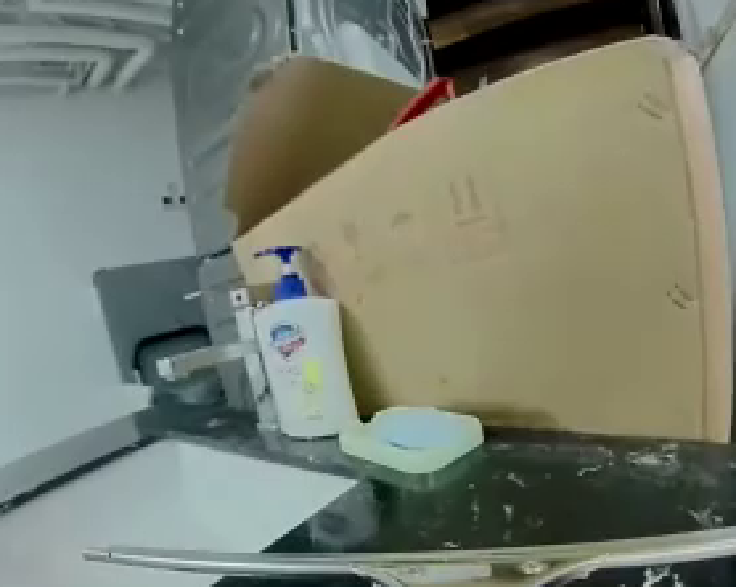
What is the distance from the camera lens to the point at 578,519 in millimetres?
182

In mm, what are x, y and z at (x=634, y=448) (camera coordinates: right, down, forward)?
(202, 109, 244)

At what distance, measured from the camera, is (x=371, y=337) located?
1.335 feet

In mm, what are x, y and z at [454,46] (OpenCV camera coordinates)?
(352, -1186, 1843)

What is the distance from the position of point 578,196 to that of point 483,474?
0.685ft

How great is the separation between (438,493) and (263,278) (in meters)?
0.35

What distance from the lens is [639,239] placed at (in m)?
0.23

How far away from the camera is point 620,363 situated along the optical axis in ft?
0.84

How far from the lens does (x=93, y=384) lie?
2053 mm

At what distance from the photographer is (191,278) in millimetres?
2496

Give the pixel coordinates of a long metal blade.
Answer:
(506, 559)

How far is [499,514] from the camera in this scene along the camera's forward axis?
0.682 feet

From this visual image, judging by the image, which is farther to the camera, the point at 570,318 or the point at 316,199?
the point at 316,199

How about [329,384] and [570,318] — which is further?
[329,384]

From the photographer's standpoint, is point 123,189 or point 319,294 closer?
point 319,294

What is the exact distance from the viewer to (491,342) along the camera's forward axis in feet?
1.05

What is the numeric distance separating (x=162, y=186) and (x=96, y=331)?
39.76 inches

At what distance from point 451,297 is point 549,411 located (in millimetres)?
129
